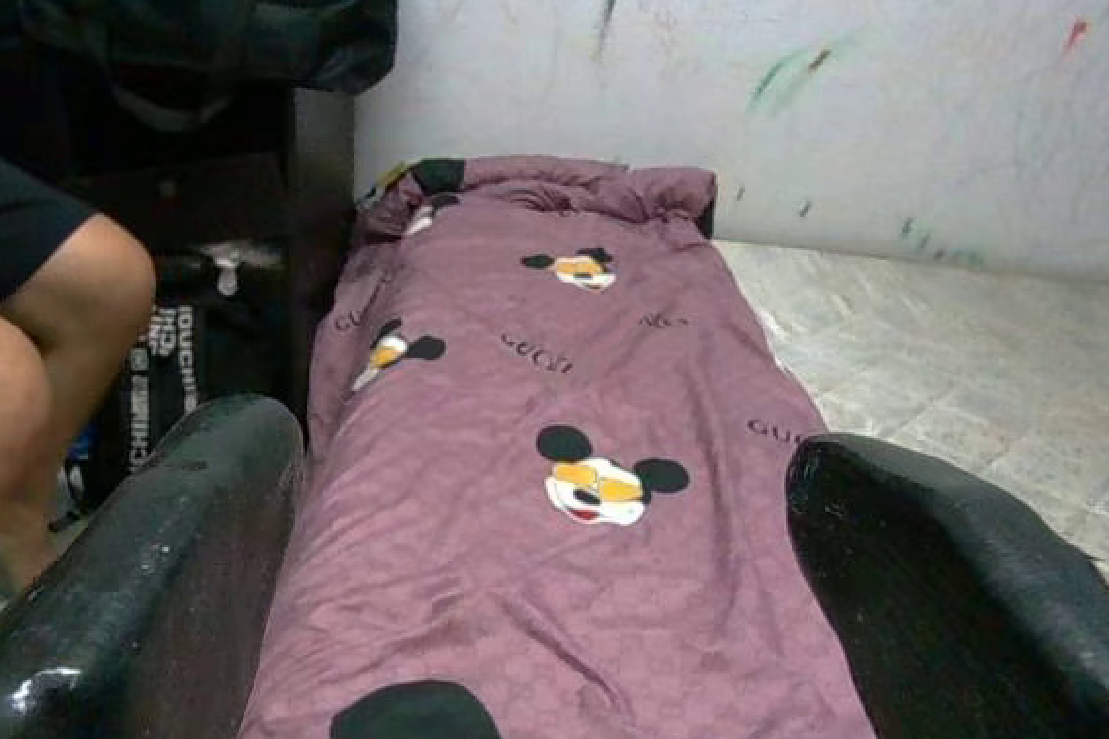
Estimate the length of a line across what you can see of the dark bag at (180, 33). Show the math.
True size ≈ 45.5 cm
Edges: (0, 33), (396, 33)
Apparent size = 396 - 0 = 396 px
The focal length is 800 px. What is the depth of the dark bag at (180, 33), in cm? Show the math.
Distance from the camera = focal length · true size / apparent size = 800 · 45.5 / 396 = 91.9 cm
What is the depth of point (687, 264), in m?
1.184
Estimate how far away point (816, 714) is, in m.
0.502
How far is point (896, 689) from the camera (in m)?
0.079
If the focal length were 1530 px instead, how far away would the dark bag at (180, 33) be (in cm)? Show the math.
Distance from the camera = focal length · true size / apparent size = 1530 · 45.5 / 396 = 175.8 cm
